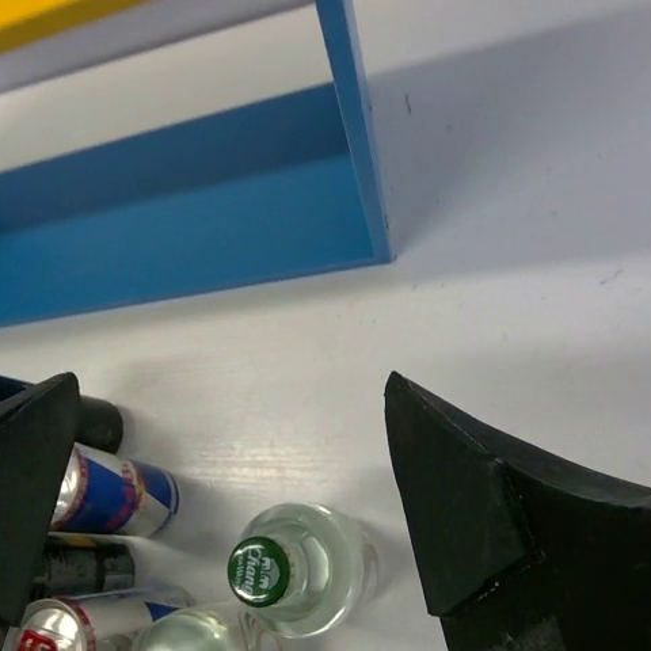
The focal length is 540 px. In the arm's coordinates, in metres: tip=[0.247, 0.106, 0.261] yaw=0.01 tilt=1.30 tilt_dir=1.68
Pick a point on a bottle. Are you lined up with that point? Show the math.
Bottle: at (305, 562)
Spot straight below the gripper: (368, 486)
Gap right in the picture ≈ -0.009 m
Gap up in the picture ≈ -0.047 m
Picture right, in the arm's axes = (cos(yaw), sin(yaw)) = (cos(0.01), sin(0.01)) = (1.000, 0.010)
Picture up, in the arm's axes = (-sin(yaw), cos(yaw)) = (-0.010, 1.000)
Move = gap right × picture right + gap up × picture up = -0.009 × (1.000, 0.010) + (-0.047) × (-0.010, 1.000) = (-0.009, -0.047) m
Goal = tip + move = (0.247, 0.106) + (-0.009, -0.047) = (0.238, 0.059) m
Length of the move = √((-0.009)² + (-0.047)²) = 0.048 m
Lined up (within 0.02 m)? 0.048 ≥ 0.02, so no
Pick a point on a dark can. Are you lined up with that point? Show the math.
Dark can: at (79, 563)
Spot straight below the gripper: (368, 486)
Gap right in the picture ≈ -0.178 m
Gap up in the picture ≈ -0.050 m
Picture right, in the arm's axes = (cos(yaw), sin(yaw)) = (cos(0.01), sin(0.01)) = (1.000, 0.010)
Picture up, in the arm's axes = (-sin(yaw), cos(yaw)) = (-0.010, 1.000)
Move = gap right × picture right + gap up × picture up = -0.178 × (1.000, 0.010) + (-0.050) × (-0.010, 1.000) = (-0.177, -0.052) m
Goal = tip + move = (0.247, 0.106) + (-0.177, -0.052) = (0.070, 0.054) m
Length of the move = √((-0.177)² + (-0.052)²) = 0.184 m
Lined up (within 0.02 m)? 0.184 ≥ 0.02, so no
